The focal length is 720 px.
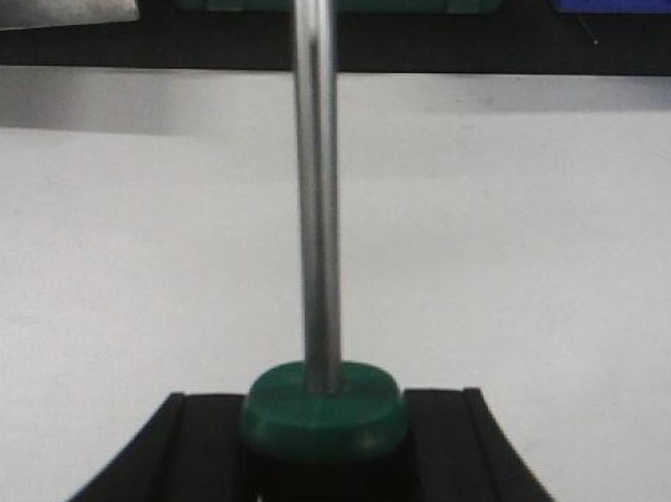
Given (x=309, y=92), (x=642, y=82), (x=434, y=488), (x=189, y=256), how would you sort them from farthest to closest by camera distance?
(x=642, y=82)
(x=189, y=256)
(x=309, y=92)
(x=434, y=488)

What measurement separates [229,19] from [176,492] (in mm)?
695

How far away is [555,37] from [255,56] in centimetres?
32.6

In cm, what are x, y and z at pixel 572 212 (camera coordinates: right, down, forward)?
(21.2, -3.4, 65.6)

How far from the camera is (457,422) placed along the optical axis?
0.10 m

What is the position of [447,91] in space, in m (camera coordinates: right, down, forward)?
(0.115, -0.164, 0.748)

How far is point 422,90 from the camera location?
745mm

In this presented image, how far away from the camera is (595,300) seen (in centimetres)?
59.2

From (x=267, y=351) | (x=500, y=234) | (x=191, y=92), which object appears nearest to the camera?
(x=267, y=351)

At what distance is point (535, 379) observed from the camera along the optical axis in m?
0.53

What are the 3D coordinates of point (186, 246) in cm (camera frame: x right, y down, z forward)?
(-11.7, -0.3, 56.9)

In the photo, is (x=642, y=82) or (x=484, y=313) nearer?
(x=484, y=313)

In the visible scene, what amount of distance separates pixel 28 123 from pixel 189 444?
610mm

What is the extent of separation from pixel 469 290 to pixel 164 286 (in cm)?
23.8

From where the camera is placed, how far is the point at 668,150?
735 millimetres

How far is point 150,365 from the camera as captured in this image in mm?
496

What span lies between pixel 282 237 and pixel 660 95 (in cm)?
47.0

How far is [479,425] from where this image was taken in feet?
0.32

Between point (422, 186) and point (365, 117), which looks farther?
point (365, 117)

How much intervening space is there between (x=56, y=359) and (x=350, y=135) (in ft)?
1.08

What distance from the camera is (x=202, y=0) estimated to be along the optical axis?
69.9cm

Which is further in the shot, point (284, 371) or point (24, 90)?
point (24, 90)

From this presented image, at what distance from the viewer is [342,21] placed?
73.7 centimetres
